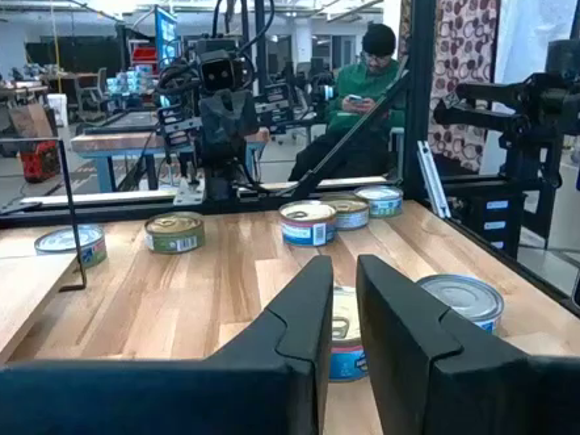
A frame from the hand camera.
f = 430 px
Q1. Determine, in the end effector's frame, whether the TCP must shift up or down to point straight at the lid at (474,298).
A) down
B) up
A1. A)

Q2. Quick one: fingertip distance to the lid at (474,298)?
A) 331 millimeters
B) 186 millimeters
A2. A)

